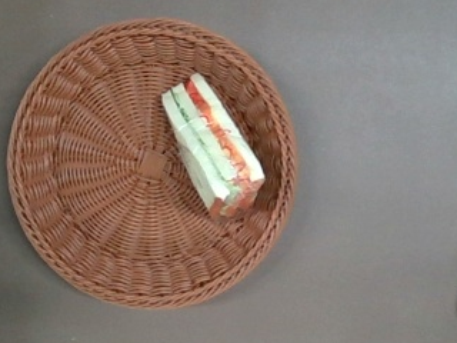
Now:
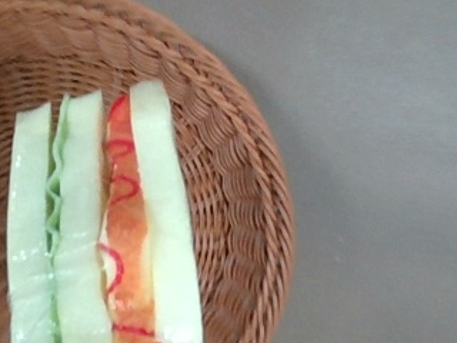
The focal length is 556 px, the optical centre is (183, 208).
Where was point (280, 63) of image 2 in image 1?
[259, 40]
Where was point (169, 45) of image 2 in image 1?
[199, 37]
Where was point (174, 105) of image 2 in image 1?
[205, 75]
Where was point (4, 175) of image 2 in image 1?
[113, 142]
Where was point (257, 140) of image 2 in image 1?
[258, 78]
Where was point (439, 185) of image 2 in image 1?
[370, 89]
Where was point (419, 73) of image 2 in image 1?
[340, 27]
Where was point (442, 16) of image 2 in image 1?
out of view
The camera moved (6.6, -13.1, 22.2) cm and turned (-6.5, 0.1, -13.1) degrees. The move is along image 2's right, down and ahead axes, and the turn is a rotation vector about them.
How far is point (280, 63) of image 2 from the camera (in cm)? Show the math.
In image 1: (259, 40)
Lens distortion: small
Without the rotation = (259, 40) rotated by (6.5, -0.1, 13.1) degrees = (306, -8)
Parallax in y = -8 - 63 = -71 px
Pixels from centre = -8 - 208 = -216 px
Depth = (focal length × move down - pixels from centre × move ahead) / parallax = (556 × (-13.1) - (-216) × 22.2) / (-71) = (-7283.6 - (-4795.2)) / (-71) = -2488.4 / (-71) = 35.0 cm
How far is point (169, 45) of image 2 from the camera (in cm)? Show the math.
In image 1: (199, 37)
Lens distortion: small
Without the rotation = (199, 37) rotated by (6.5, -0.1, 13.1) degrees = (246, -26)
Parallax in x = 246 - 169 = 77 px
Pixels from centre = 246 - 183 = 63 px
Depth = (focal length × move right - pixels from centre × move ahead) / parallax = (556 × 6.6 - 63 × 22.2) / 77 = (3669.6 - 1398.6) / 77 = 2271 / 77 = 29.5 cm
